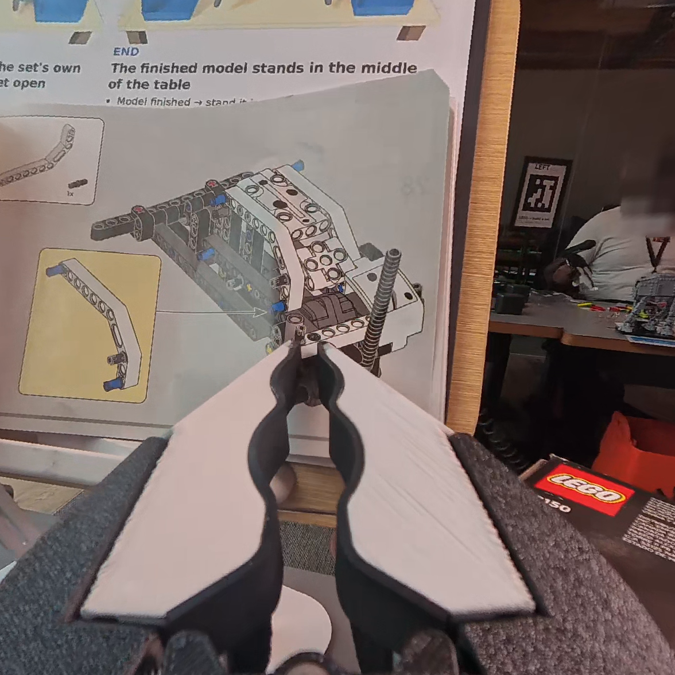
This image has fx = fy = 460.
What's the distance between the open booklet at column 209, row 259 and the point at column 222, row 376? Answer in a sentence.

That's roughly 4 cm.

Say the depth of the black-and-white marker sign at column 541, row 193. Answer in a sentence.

I'd say 222 cm.

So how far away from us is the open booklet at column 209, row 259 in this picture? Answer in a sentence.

The open booklet at column 209, row 259 sits about 17 cm away.

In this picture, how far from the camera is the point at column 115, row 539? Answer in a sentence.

The point at column 115, row 539 sits about 7 cm away.

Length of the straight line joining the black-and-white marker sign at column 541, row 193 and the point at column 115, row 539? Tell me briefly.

~243 cm

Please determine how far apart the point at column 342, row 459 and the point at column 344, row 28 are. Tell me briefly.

Around 16 cm, point to point.

